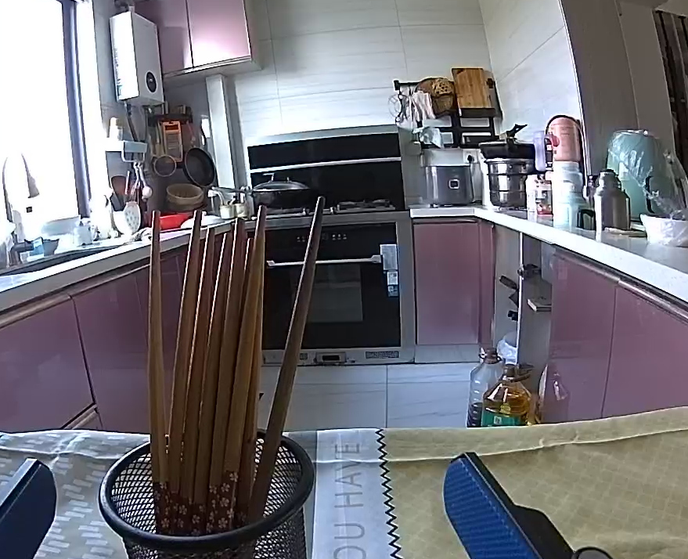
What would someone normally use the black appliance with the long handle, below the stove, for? Baking or roasting food
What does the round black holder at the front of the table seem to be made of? It seems to be made of black metal mesh.
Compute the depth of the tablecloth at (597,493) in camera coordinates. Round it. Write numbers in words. Twenty-eight centimetres
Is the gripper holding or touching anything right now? No, nothing
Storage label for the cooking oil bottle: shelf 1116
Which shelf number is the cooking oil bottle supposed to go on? The cooking oil bottle should go on shelf 1116.
